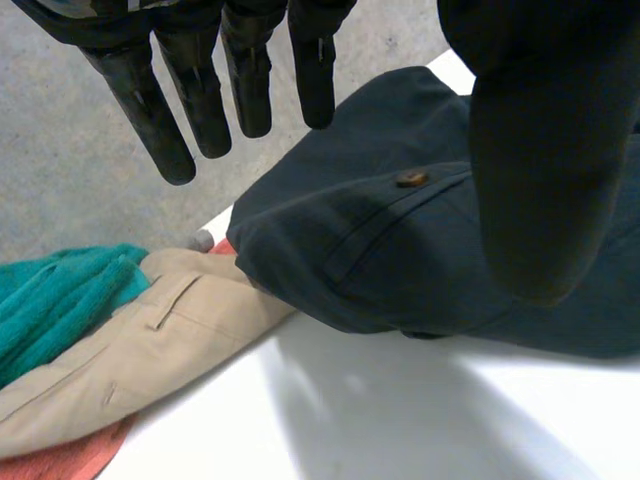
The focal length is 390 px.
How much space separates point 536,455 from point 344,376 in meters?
0.104

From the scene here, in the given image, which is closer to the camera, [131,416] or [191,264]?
[131,416]

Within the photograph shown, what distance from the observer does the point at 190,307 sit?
0.282 m

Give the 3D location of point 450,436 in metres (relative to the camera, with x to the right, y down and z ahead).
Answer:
(0.056, 0.083, 0.167)

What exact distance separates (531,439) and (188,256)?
32.5 centimetres

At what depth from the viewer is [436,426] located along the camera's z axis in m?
0.174

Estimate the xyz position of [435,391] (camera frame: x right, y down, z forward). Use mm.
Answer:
(55, 71, 187)

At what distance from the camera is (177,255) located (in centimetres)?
39.5

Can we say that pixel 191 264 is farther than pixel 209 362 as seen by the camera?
Yes

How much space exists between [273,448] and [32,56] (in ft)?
2.061

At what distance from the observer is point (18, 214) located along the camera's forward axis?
58.9 cm

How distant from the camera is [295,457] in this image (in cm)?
19.9

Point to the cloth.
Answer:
[401, 230]

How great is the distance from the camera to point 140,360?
0.269m

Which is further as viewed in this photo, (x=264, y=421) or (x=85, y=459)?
(x=85, y=459)

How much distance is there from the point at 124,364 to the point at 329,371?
0.472ft

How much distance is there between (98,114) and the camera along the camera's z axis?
0.592 m

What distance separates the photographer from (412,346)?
216 mm
